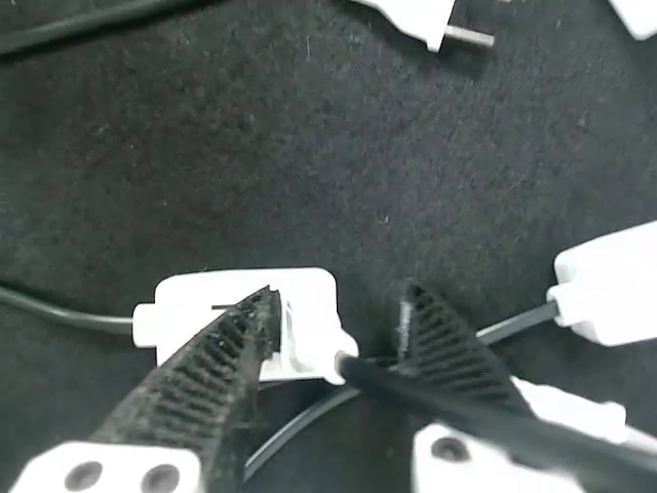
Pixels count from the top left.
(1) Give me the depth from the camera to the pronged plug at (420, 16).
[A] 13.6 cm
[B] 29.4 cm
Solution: [A]
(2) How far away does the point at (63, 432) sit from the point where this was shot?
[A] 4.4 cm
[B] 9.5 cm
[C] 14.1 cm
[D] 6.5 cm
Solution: [C]
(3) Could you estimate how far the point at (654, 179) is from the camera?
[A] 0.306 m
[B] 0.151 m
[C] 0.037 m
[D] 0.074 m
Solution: [B]
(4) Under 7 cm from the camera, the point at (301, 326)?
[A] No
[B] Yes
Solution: [A]
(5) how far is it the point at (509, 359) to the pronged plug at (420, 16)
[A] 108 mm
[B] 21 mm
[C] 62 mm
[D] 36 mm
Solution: [A]
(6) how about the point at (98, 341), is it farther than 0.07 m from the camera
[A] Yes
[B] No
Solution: [A]
